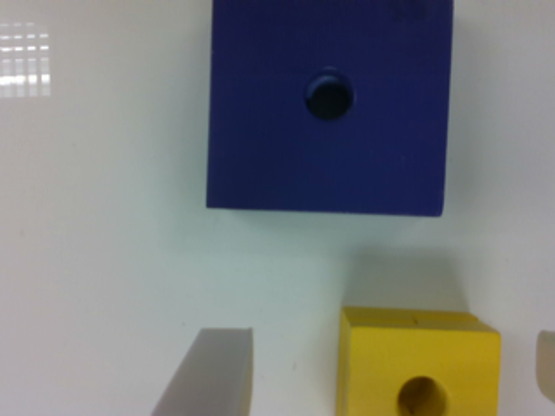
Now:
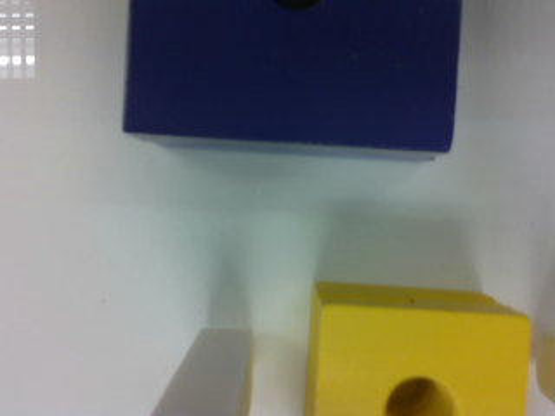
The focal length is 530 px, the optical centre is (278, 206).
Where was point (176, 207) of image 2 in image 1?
[237, 252]
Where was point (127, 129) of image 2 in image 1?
[209, 205]
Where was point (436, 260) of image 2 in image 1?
[434, 288]
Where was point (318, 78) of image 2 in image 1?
[344, 166]
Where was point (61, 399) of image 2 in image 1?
[156, 397]
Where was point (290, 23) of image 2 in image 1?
[323, 128]
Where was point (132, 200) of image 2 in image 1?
[205, 248]
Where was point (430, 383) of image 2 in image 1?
[430, 380]
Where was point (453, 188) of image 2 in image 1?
[445, 233]
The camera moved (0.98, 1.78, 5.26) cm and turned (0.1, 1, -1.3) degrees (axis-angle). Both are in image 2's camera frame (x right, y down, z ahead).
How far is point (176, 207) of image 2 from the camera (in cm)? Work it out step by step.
Same point in image 1: (237, 252)
Lens distortion: small
Corrected for the turn = (237, 252) rotated by (-0.1, -1, 1.3) degrees = (227, 252)
Parallax in x = 227 - 176 = 51 px
Pixels from centre = 227 - 278 = -51 px
Depth = (focal length * move right - pixels from centre * move ahead) / parallax = (530 * 0.98 - (-51) * 5.26) / 51 = (519.4 - (-268.26)) / 51 = 787.66 / 51 = 15.4 cm
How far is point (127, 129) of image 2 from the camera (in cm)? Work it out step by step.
Same point in image 1: (209, 205)
Lens distortion: small
Corrected for the turn = (209, 205) rotated by (-0.1, -1, 1.3) degrees = (200, 204)
Parallax in y = 204 - 129 = 75 px
Pixels from centre = 204 - 206 = -2 px
Depth = (focal length * move down - pixels from centre * move ahead) / parallax = (530 * 1.78 - (-2) * 5.26) / 75 = (943.4 - (-10.52)) / 75 = 953.92 / 75 = 12.7 cm
